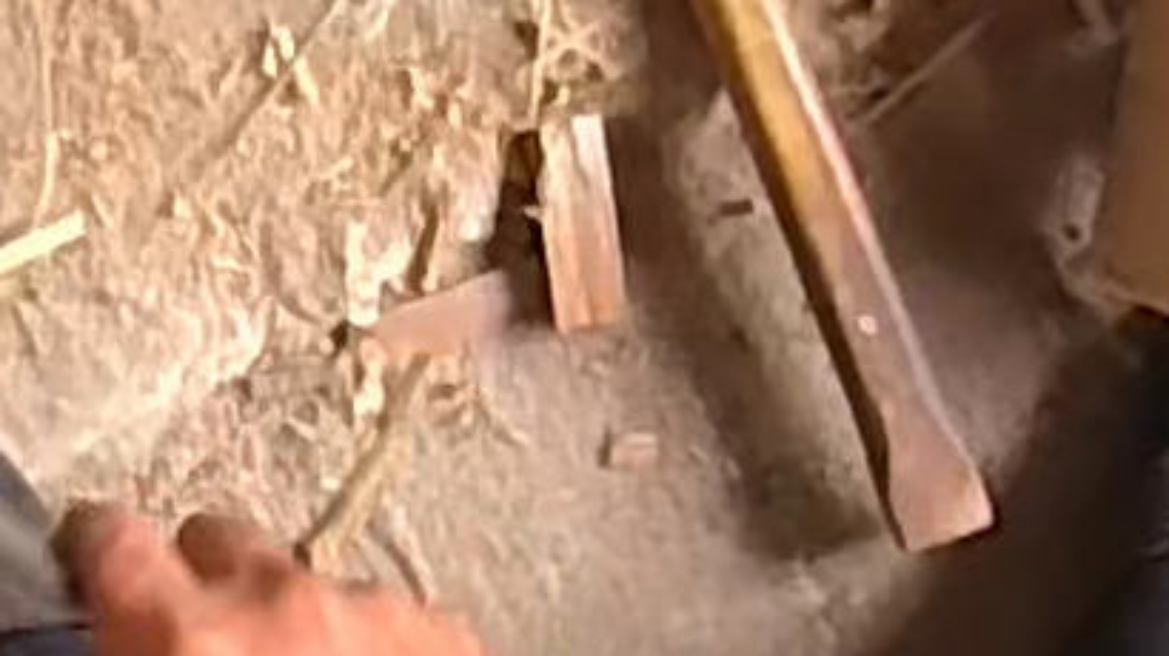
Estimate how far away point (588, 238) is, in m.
0.645
